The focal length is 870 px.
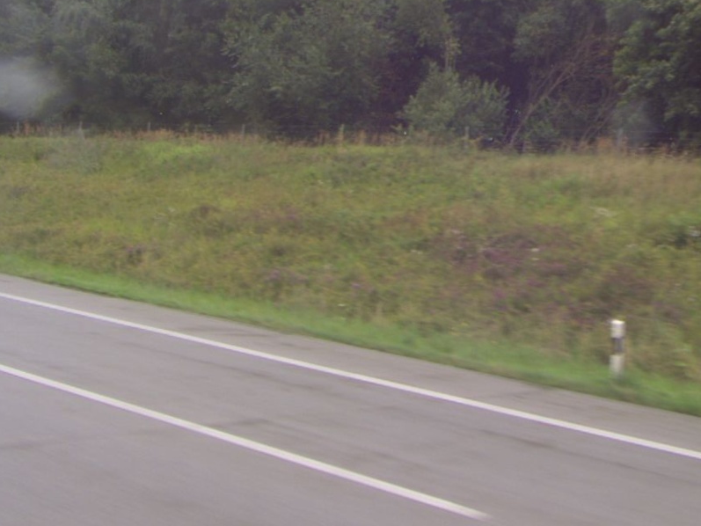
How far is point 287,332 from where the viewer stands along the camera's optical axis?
51.1ft

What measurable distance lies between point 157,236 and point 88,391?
19128 millimetres

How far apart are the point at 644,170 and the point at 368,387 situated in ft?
54.5

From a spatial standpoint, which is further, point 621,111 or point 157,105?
point 157,105

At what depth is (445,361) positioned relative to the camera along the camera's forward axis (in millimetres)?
13534

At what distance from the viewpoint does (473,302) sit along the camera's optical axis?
18.6 meters

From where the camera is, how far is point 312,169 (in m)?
29.7

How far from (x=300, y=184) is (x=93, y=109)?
2688 cm

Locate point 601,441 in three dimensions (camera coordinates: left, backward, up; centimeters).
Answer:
(-250, -839, -171)

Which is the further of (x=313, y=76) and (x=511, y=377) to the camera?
(x=313, y=76)

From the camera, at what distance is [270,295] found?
21222 mm

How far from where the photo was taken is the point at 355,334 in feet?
50.1

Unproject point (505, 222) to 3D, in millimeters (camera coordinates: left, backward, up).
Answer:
(-4028, -22282, 1011)

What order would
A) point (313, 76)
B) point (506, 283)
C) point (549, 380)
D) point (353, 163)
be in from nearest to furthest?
point (549, 380) → point (506, 283) → point (353, 163) → point (313, 76)

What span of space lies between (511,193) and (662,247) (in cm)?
633

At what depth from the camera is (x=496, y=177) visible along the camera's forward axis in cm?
2591

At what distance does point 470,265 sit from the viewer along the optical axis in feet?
64.9

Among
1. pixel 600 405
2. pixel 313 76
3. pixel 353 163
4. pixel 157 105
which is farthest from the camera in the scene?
pixel 157 105

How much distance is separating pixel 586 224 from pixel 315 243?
7082 mm

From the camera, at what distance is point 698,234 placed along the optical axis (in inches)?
741

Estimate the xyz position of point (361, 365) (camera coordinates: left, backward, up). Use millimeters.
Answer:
(-173, -12153, -1366)

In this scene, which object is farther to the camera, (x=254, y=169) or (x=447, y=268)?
(x=254, y=169)

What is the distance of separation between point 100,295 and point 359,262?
20.0ft
